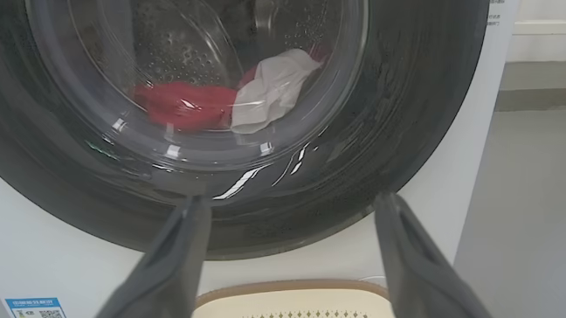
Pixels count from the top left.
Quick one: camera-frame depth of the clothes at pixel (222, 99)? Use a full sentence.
The range from the camera to the clothes at pixel (222, 99) is 51.3 cm.
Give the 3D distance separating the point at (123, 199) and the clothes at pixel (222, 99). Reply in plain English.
Straight-line distance, the point at (123, 199) to the clothes at pixel (222, 99): 16.5 cm.
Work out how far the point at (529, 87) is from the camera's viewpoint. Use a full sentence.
From the lens, the point at (529, 87) is about 126.4 cm away.
